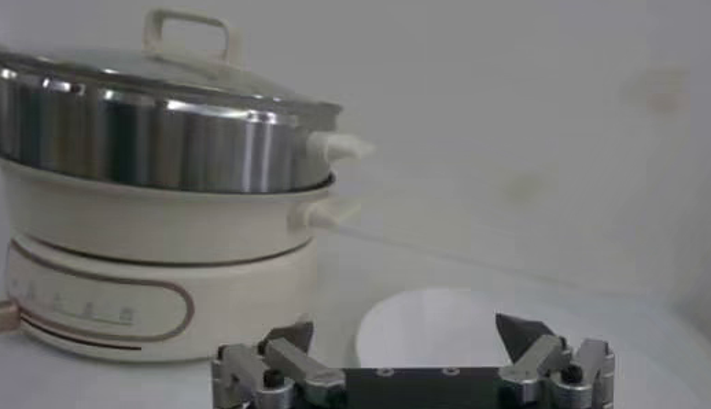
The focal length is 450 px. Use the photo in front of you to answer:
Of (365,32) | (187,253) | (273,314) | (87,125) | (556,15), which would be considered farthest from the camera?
(365,32)

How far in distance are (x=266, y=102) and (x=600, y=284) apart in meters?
0.63

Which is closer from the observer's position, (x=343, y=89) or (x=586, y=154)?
(x=586, y=154)

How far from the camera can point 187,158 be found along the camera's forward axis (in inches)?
12.55

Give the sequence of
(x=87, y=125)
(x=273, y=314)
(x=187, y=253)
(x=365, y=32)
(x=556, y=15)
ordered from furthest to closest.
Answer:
(x=365, y=32), (x=556, y=15), (x=273, y=314), (x=187, y=253), (x=87, y=125)

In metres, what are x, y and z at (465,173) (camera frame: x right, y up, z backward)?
(0.182, 0.050, -0.735)

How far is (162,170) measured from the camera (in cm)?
31.6

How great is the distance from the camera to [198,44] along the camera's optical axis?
2.641ft

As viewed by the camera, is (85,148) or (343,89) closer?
(85,148)

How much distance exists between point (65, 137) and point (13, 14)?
2.522ft

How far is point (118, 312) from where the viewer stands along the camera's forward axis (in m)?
0.34

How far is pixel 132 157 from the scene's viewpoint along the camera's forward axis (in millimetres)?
310

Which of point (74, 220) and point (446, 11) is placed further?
point (446, 11)

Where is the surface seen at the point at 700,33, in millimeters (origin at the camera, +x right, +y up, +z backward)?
(501, 248, -626)

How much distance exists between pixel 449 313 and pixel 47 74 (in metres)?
0.42

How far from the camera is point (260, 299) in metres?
0.38

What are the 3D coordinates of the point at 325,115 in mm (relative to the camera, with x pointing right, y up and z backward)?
(-24, 76, -395)

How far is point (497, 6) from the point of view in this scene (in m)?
0.69

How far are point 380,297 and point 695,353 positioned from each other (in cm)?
41.6

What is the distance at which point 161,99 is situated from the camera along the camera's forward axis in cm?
30.7

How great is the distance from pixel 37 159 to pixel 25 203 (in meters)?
0.04

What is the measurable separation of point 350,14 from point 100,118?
527 mm

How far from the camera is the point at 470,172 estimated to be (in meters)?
0.73
